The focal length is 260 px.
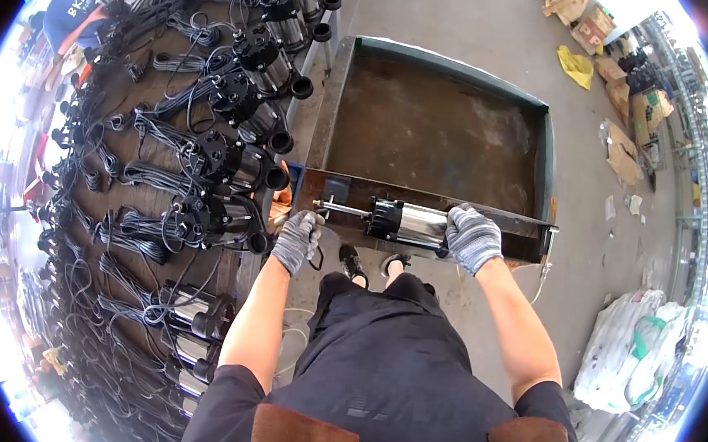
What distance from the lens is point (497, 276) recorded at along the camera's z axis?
362mm

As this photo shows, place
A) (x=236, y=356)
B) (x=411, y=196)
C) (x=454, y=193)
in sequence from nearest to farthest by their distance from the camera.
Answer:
(x=236, y=356), (x=411, y=196), (x=454, y=193)

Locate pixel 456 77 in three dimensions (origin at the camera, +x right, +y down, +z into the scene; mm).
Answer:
(345, -479, 707)

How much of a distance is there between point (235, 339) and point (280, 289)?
0.421 ft

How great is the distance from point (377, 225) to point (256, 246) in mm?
292

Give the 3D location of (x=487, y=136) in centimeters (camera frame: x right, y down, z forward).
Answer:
(44.2, -27.7, 72.5)

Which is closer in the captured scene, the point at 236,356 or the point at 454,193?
the point at 236,356

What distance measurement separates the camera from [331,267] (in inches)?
52.68

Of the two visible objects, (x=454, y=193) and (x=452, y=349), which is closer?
(x=452, y=349)

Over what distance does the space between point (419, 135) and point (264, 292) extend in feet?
1.953

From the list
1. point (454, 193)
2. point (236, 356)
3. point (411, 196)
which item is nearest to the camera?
point (236, 356)

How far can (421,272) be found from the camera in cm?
137.3

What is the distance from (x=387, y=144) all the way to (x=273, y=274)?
47.1 centimetres

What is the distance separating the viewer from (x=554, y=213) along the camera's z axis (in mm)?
625

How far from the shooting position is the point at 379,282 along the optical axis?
1.374 metres

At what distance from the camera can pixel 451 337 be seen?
41.7cm

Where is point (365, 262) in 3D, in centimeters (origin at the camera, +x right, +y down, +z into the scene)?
(6.4, 22.3, 137.1)

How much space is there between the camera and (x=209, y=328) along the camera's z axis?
46.3 cm

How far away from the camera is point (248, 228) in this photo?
0.550 metres

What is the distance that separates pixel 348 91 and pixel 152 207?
675 mm

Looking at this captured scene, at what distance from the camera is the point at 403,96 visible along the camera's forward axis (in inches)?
27.76

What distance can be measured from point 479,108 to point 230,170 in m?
0.767
